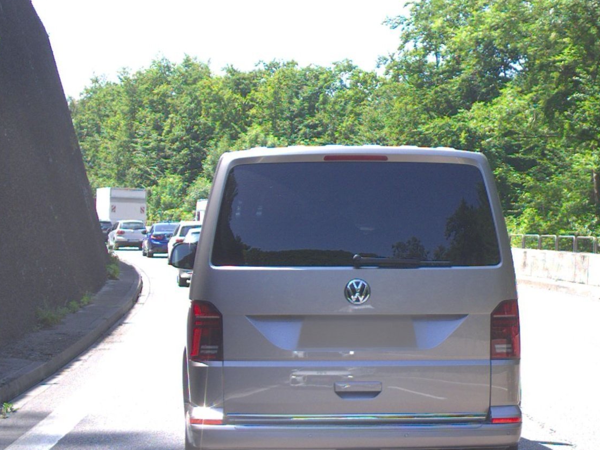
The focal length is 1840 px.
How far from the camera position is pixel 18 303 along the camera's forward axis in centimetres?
2163

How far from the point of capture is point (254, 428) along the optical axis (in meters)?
9.35

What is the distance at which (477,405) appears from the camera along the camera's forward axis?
9.37m

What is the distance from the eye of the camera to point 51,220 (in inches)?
1094

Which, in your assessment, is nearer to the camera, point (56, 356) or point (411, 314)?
point (411, 314)

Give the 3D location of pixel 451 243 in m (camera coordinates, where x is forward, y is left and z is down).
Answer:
(9.31, -0.77, 0.09)

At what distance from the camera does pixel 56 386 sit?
58.4ft

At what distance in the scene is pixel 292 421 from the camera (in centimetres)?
933

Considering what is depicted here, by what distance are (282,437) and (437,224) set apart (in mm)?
1343

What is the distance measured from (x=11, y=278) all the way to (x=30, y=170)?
492 centimetres

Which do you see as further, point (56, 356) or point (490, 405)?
point (56, 356)

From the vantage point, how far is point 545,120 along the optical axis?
67.3 metres

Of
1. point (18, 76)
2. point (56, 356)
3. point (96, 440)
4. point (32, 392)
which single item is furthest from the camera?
point (18, 76)

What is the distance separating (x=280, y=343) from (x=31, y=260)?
1500cm

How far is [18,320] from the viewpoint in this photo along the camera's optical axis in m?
21.3

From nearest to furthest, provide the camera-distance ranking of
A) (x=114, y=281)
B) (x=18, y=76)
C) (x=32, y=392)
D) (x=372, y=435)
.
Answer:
1. (x=372, y=435)
2. (x=32, y=392)
3. (x=18, y=76)
4. (x=114, y=281)

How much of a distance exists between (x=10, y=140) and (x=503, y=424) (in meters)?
16.9

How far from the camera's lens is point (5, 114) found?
25550mm

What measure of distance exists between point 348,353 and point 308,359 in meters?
0.23

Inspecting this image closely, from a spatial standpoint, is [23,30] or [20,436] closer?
[20,436]

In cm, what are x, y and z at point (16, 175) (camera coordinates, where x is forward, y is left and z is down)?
(2475, 378, -65)

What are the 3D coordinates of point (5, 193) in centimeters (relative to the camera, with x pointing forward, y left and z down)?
(2328, 370, -40)

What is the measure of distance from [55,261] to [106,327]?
4.71 feet
